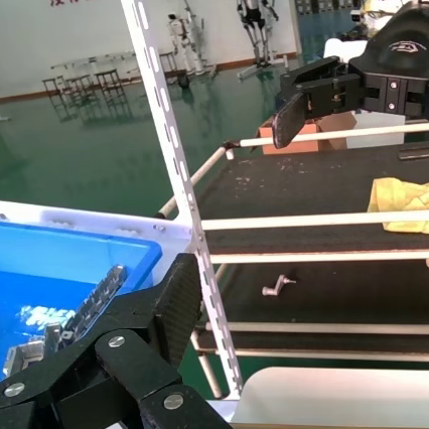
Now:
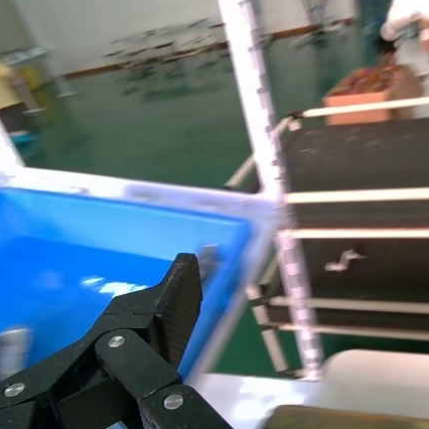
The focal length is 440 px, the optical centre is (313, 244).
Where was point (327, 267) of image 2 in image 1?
[264, 292]
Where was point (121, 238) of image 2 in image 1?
[34, 262]
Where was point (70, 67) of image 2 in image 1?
[5, 92]
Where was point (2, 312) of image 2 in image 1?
out of view
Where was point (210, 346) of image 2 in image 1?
hidden
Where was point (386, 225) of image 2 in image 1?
[310, 249]
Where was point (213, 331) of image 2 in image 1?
hidden
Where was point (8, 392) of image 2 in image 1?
on the gripper
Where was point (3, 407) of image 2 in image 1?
on the gripper
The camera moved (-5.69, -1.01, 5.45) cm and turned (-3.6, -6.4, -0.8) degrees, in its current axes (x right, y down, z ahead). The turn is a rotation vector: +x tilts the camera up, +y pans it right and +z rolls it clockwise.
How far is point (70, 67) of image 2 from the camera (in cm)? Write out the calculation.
Same point in image 1: (5, 92)
Lens distortion: too large to triangulate
Depth ≈ 615.5 cm
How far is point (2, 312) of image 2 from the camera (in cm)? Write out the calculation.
Same point in image 1: out of view, so can't triangulate
Depth ≈ 49.1 cm
